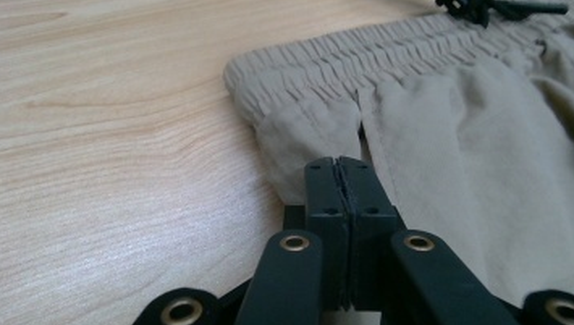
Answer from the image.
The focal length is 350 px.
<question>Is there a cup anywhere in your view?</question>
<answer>No, there is no cup in view.</answer>
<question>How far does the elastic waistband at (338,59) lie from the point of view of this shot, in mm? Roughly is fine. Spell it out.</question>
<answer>One hundred eighty-six millimetres.</answer>
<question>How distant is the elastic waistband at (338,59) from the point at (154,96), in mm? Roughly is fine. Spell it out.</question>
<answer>Ninety-five millimetres.</answer>
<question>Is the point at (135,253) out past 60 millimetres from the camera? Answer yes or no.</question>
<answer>Yes.</answer>
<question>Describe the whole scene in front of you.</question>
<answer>A beige garment with a gathered elastic waistband lies on a light wood-grain surface, with part of a black cord visible at the top right. Your black gripper is at the bottom of the view, with its fingers together in front of the fabric.</answer>
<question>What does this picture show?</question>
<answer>It shows your black gripper in front of a beige garment with an elastic waistband on a light wood-grain surface.</answer>
